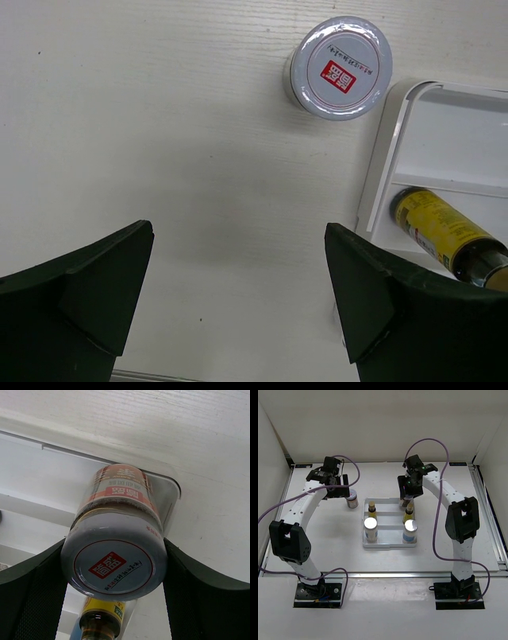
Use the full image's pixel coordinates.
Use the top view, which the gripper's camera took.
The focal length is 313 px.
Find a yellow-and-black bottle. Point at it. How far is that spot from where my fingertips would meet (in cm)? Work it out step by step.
Where the fingertips would meet: pixel (236, 229), depth ≈ 14.9 cm
Yellow-and-black bottle: pixel (441, 231), depth ≈ 23.1 cm
Forward = object depth − fingertip depth = 23.1 − 14.9 = 8.2 cm
Right of the fingertips ≈ 15.0 cm
Down from the fingertips ≈ 1.1 cm
Total distance = √(forward² + right² + down²) = √(8.2² + 15.0² + 1.1²) = 17.1 cm
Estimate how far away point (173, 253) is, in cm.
34.3
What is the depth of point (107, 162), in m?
0.31
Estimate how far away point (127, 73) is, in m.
0.29
